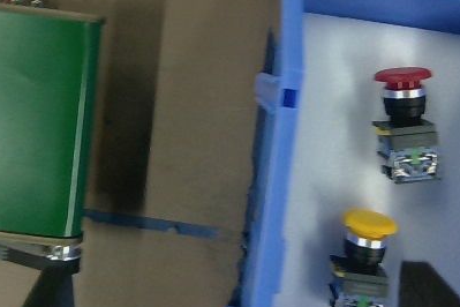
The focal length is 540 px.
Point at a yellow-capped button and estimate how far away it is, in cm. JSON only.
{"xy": [371, 226], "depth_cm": 41.8}
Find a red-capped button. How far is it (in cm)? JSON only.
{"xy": [397, 77], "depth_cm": 41.4}
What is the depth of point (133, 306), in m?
0.469
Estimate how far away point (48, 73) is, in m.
0.376
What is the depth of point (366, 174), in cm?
43.4
